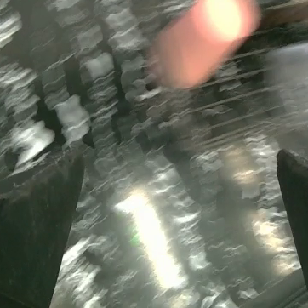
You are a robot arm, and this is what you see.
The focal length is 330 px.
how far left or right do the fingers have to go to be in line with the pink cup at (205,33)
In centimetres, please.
Close to 2.1 centimetres right.
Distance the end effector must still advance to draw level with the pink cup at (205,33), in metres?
Still 0.210 metres.
